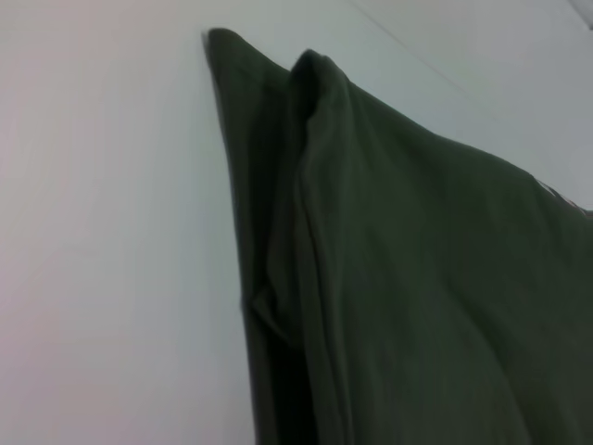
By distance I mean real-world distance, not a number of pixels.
**Give me the direct distance from the point at 172,92 to the point at 187,17. Tell me briefly.**
That's roughly 0.051 meters.

**The point at 583,60 is it farther from camera than the point at 125,71? Answer yes or no.**
yes

**What is the distance between the camera and the point at 236,243? Tell me briefly.**
Depth: 0.230 meters.

**Depth reading at the point at 295,57? Tell me briefly.**
Around 0.322 meters.

**Can you tell if the point at 187,17 is more than 0.4 meters away from the camera? Answer yes or no.**
no

**Please tell me the depth of the point at 580,62 as seen from the camera. Tell me briefly.**
I'd estimate 0.926 meters.

**What is the true 3D distance from the point at 125,71 to the point at 583,60? Tell me briefly.**
Close to 0.935 meters.

**At what distance from the camera does the point at 172,92 appear? Tell me briefly.**
0.241 meters.

